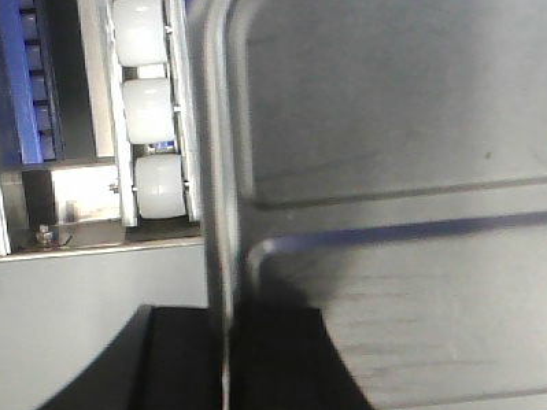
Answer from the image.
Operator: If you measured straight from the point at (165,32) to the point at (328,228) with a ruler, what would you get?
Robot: Best guess: 19.6 cm.
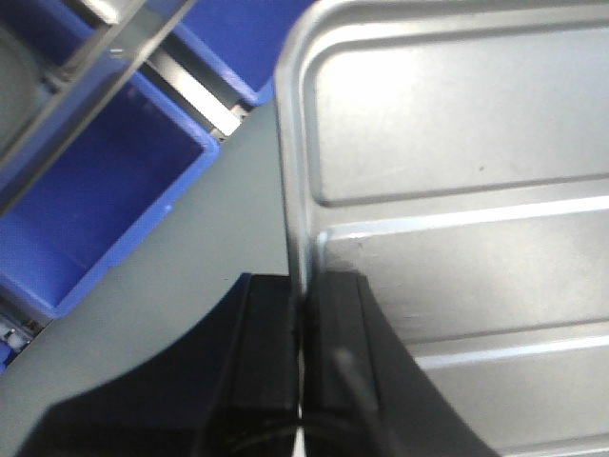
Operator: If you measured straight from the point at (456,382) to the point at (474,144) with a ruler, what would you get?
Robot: Best guess: 6.9 cm.
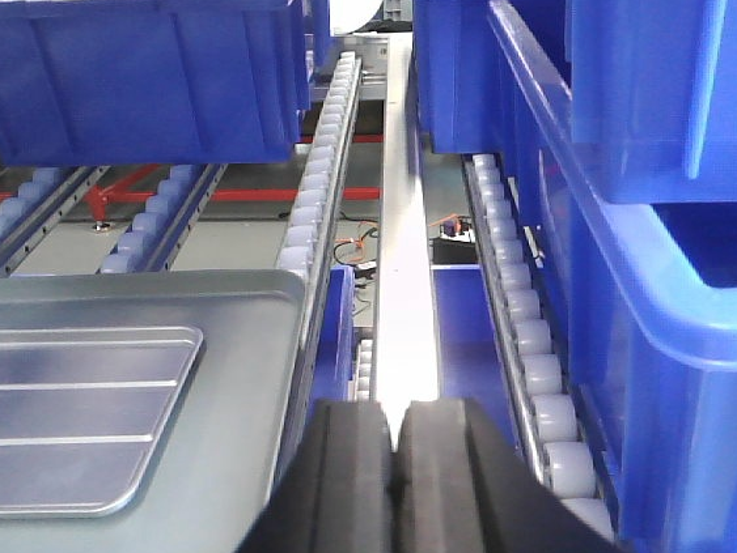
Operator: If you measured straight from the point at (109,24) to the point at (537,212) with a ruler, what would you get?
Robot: Best guess: 42.7 cm.
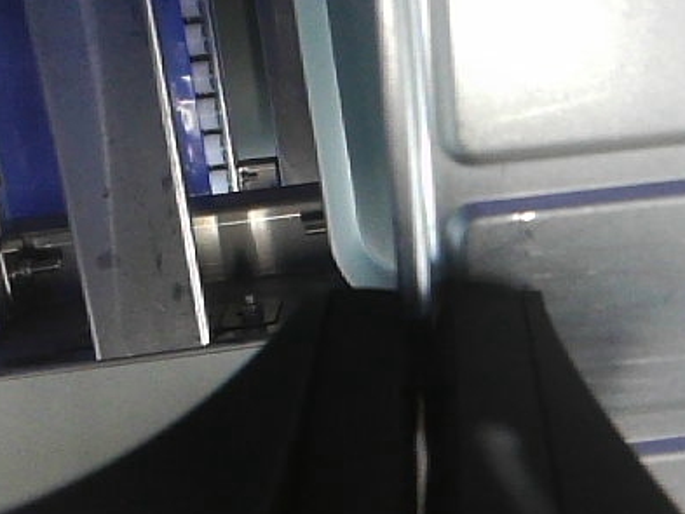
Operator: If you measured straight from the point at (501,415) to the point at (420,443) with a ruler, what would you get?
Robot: Best guess: 1.4 cm.
